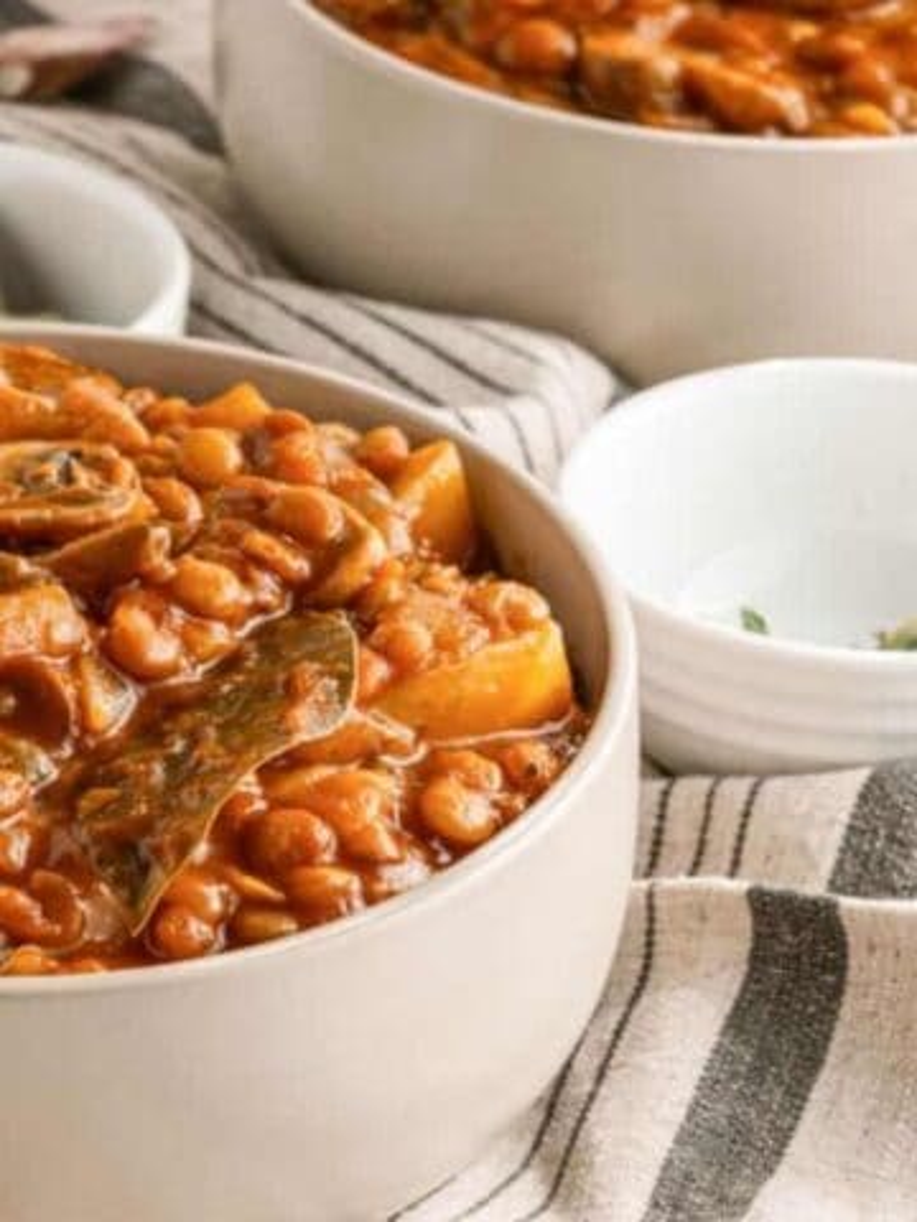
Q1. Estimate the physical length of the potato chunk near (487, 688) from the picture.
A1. From one end to the other, the potato chunk near (487, 688) is roughly 3.0 cm.

